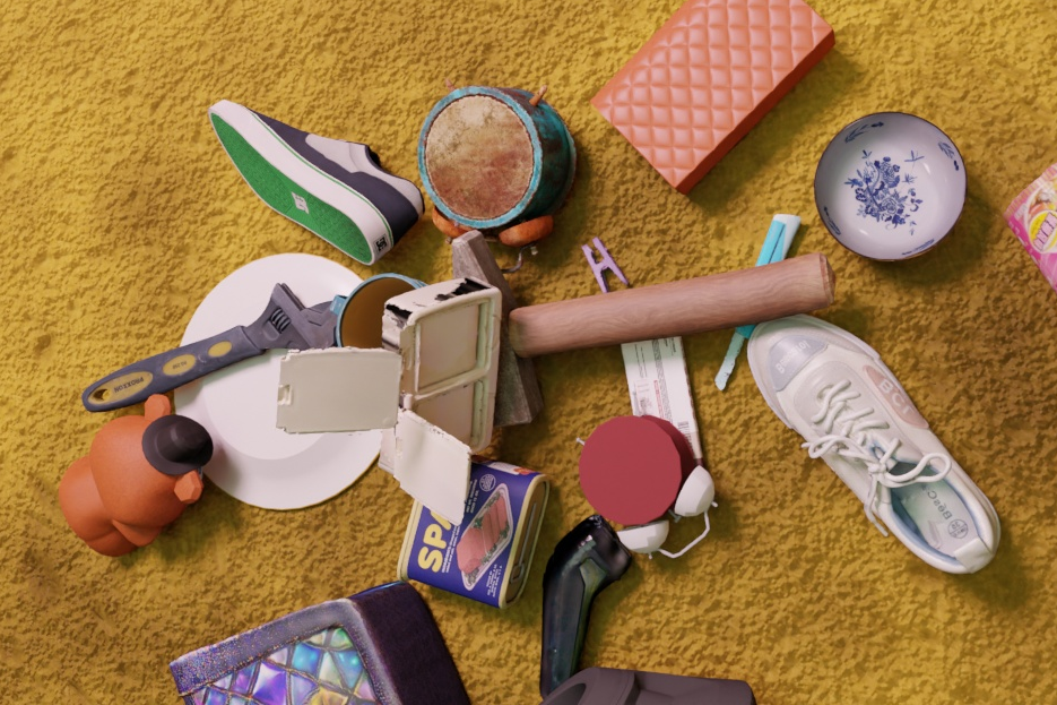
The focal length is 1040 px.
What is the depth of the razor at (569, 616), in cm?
82.3
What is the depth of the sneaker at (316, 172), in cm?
91.4
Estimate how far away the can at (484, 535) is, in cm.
84.4
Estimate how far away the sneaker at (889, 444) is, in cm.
76.1
